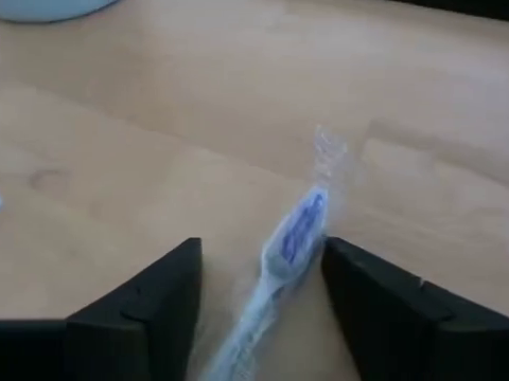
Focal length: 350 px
Q1. From the tips of the fingers, how far is it to the wrapped blue-bristled toothbrush at 297,238, in millimeters? No need to be exact. Digits only.
A1. 12

